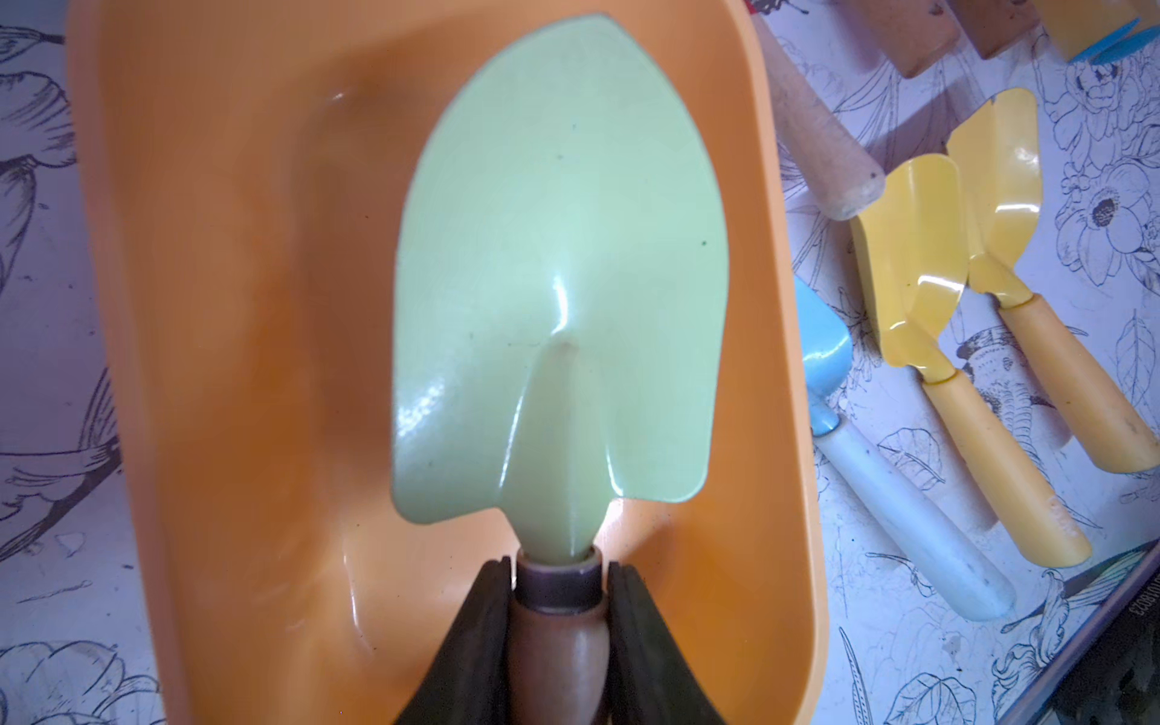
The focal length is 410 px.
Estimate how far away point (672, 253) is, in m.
0.078
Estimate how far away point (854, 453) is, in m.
0.182
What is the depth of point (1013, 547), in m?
0.231
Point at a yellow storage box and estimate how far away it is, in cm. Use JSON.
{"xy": [219, 315], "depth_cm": 11.0}
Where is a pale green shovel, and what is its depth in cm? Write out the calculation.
Position in the image: (559, 251)
Edge pixels: (395, 271), (725, 308)
Apparent size = sqrt((725 - 395)**2 + (308 - 271)**2) = 332 px
Actual size ~ 6.2 cm
Distance from the camera = focal length * actual size / apparent size = 410 * 6.2 / 332 = 7.7 cm
